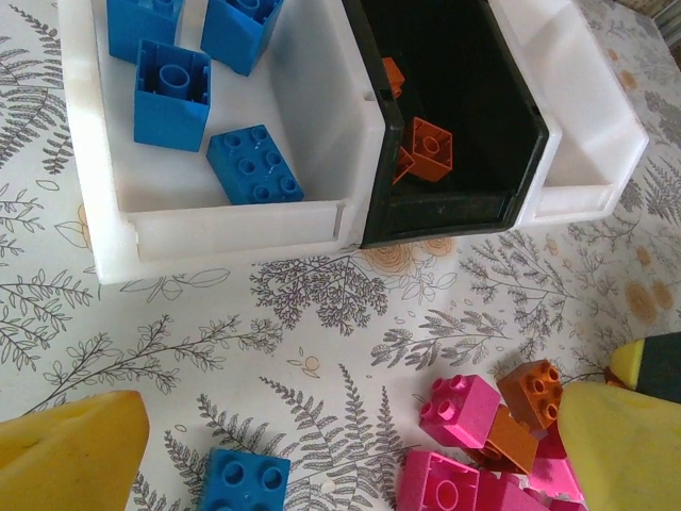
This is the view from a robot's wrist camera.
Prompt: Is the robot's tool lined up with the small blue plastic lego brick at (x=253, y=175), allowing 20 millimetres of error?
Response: nope

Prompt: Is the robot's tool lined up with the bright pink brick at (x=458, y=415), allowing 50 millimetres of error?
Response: nope

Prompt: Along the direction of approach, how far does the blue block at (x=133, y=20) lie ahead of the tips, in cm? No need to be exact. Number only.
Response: 16

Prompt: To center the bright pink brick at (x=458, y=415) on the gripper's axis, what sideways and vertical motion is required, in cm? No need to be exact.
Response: 5 right / 9 down

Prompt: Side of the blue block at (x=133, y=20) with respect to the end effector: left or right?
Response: left

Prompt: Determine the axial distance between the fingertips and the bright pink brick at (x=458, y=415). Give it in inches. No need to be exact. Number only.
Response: 3

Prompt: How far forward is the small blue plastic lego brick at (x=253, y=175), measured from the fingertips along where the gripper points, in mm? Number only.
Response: 142

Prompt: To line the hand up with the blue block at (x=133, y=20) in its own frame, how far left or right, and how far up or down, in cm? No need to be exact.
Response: 11 left / 9 up

